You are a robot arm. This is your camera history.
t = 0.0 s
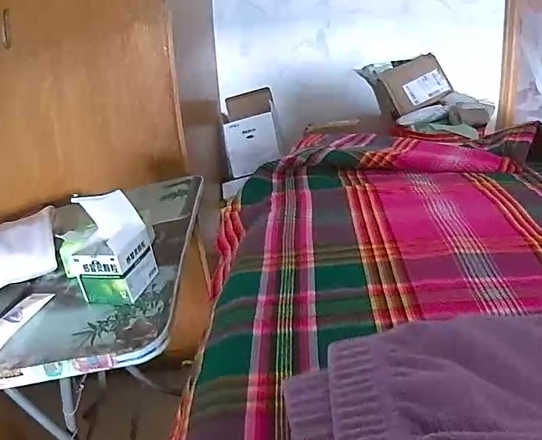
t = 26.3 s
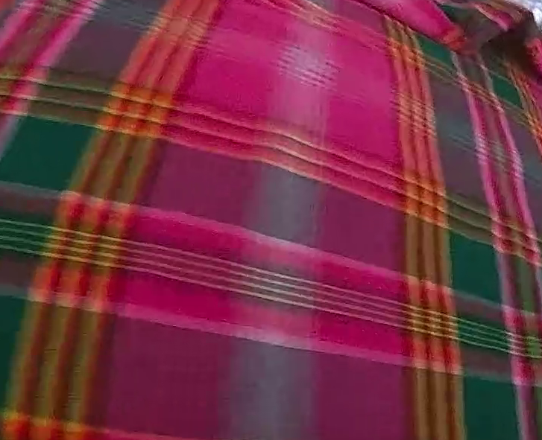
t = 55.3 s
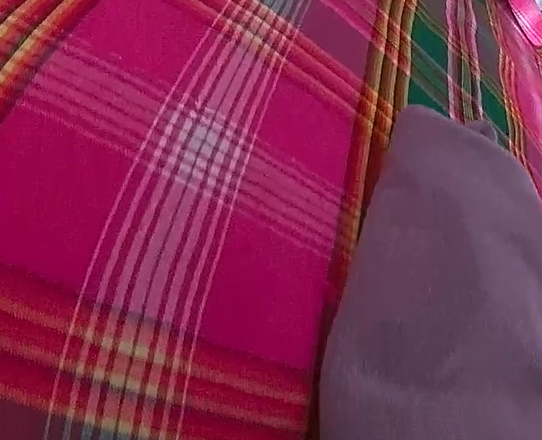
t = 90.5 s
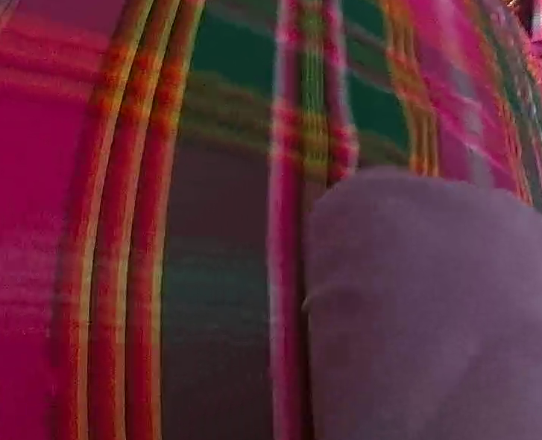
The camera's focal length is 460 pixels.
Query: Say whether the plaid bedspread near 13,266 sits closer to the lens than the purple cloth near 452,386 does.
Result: Yes
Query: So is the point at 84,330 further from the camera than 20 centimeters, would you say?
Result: No
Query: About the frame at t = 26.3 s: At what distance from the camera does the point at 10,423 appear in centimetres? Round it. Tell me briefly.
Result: Close to 11 centimeters.
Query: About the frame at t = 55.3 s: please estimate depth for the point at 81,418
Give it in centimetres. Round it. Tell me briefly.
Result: 9 centimeters or so.
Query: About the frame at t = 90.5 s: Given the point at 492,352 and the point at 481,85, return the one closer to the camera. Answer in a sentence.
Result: The point at 492,352 is closest.
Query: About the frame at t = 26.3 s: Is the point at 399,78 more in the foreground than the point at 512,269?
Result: No
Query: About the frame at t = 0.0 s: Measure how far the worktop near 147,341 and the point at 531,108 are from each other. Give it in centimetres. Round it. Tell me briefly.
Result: About 184 centimeters apart.
